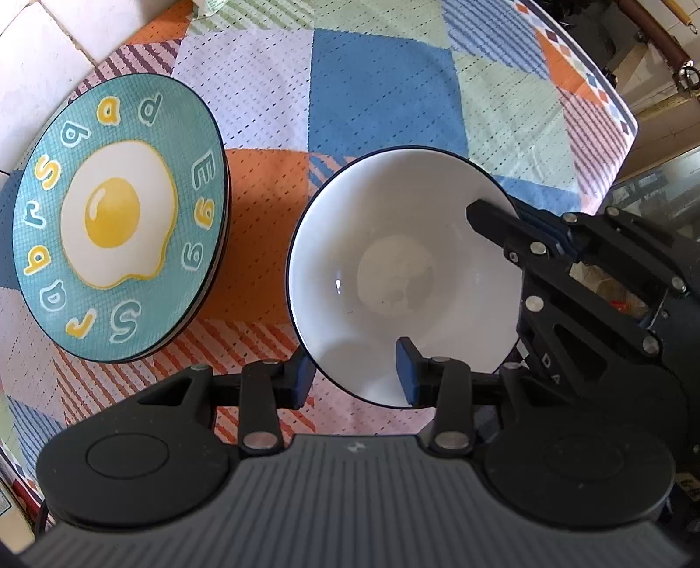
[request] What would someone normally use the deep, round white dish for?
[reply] It is normally used for holding or serving food such as soup, salad or cereal.
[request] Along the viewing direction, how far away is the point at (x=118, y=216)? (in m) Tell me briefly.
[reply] 0.184 m from the camera.
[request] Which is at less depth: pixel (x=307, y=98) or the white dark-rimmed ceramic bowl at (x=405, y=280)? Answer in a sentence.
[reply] That's the white dark-rimmed ceramic bowl at (x=405, y=280).
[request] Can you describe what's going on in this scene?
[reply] A black gripper is reaching over a table covered with a colourful patchwork-patterned cloth, with its fingers at the rim of a white bowl. Beside the bowl is a teal plate decorated with letters and a central picture. Pale tiles show in one corner, and some clutter is visible beyond the table's edge.
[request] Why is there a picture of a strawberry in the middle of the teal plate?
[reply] It's actually a fried egg, not a strawberry.
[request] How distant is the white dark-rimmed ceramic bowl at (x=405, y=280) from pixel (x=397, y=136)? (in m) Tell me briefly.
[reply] approx 0.125 m
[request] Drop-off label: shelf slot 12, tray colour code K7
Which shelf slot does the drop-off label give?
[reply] Shelf slot 12.
